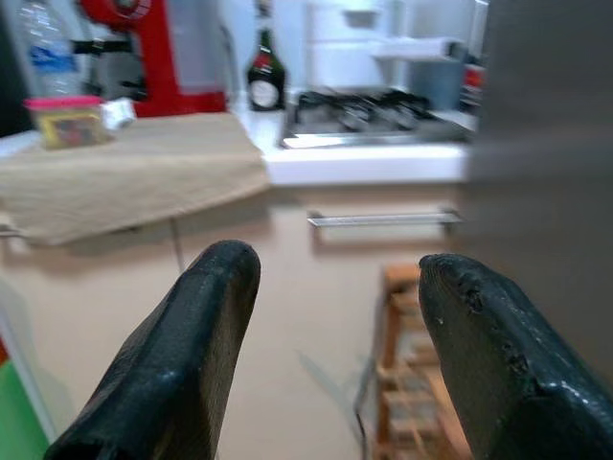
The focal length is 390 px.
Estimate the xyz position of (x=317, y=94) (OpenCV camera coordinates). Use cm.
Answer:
(2.2, -26.5, 79.5)

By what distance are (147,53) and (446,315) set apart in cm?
84.4

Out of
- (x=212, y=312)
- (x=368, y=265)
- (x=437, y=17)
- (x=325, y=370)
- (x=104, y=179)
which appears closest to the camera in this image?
(x=212, y=312)

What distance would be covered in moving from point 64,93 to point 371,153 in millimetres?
497

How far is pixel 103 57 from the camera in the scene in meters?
0.809

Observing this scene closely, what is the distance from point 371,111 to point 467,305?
63.5 centimetres

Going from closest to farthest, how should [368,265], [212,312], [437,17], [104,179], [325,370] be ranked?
[212,312] → [104,179] → [368,265] → [325,370] → [437,17]

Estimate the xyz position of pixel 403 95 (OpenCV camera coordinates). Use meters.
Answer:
(0.188, -0.248, 0.748)

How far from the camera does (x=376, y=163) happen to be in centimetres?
49.1

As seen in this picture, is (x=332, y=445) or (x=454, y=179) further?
(x=332, y=445)

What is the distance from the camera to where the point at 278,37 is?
941mm

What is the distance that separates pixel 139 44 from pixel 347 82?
1.374ft

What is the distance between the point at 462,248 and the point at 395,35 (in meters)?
0.491

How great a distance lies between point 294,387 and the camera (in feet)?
2.204

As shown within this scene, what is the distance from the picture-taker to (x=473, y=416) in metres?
0.075

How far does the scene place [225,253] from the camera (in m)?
0.087

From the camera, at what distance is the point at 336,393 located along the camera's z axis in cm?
68.1

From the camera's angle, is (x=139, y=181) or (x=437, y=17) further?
(x=437, y=17)

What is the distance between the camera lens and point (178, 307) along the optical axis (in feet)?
0.219

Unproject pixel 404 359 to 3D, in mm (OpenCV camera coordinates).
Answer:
(157, 219, 618)

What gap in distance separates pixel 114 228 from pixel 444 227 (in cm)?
44.0

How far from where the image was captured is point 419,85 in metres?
0.845

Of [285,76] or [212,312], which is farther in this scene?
[285,76]
